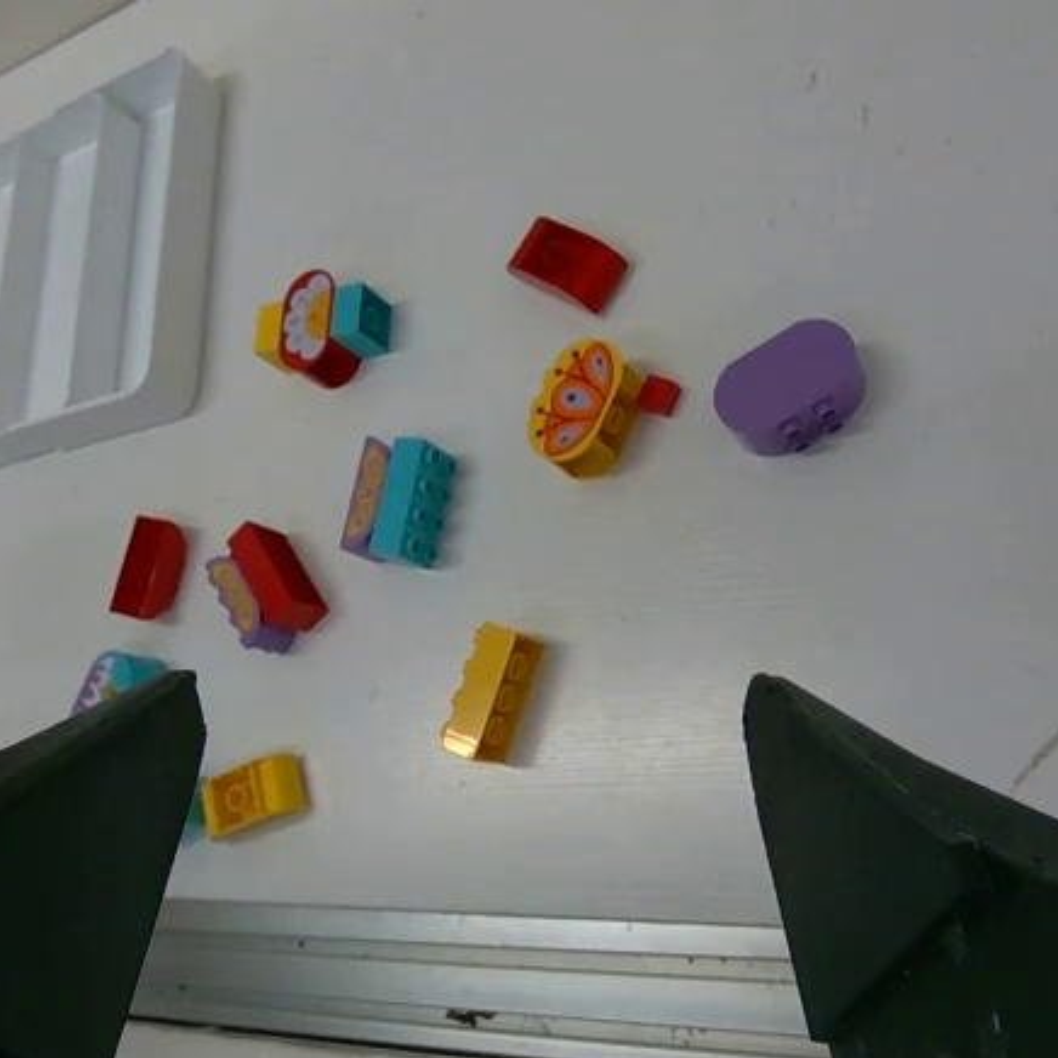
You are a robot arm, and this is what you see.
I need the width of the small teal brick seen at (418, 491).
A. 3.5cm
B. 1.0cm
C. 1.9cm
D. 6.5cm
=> A.
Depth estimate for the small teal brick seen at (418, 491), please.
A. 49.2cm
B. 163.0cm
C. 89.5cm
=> A.
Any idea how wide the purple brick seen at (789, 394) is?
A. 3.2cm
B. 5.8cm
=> B.
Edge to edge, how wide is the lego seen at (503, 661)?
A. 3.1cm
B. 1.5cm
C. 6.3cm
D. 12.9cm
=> A.
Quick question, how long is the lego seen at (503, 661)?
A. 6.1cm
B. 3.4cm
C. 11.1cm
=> A.
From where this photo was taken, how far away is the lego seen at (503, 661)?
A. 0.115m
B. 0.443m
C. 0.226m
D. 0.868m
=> B.
